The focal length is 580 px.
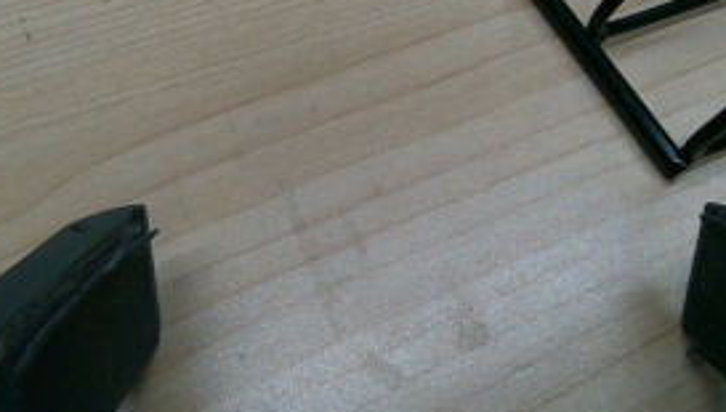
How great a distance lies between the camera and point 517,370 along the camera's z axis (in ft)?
0.325

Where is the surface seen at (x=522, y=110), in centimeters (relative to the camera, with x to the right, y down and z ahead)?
(3.3, -2.0, 12.1)

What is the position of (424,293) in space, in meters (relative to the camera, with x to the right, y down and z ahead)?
(0.011, 0.016, 0.105)

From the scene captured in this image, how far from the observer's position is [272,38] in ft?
0.428

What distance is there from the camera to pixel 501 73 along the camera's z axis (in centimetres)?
12.5

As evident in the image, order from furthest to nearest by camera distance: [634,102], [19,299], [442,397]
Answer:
1. [634,102]
2. [442,397]
3. [19,299]

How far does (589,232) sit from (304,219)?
0.178ft

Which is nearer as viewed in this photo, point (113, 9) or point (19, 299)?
point (19, 299)

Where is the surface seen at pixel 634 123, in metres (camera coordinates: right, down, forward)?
(0.056, -0.017, 0.118)

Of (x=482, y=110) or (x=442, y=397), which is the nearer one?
(x=442, y=397)

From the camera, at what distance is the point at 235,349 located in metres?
0.102

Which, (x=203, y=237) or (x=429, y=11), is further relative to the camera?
(x=429, y=11)

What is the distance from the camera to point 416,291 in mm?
106

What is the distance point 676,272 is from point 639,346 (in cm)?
1.6

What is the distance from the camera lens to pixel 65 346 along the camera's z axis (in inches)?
2.54

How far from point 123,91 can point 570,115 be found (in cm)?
9.6

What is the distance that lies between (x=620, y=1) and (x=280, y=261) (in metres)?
0.092

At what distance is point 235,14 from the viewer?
13.4 cm

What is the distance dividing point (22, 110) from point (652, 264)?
132 mm

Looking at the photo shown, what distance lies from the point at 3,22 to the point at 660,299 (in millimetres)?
153

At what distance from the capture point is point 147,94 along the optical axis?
0.409ft

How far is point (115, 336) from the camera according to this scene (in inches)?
2.98

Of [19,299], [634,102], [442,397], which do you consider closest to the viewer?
[19,299]
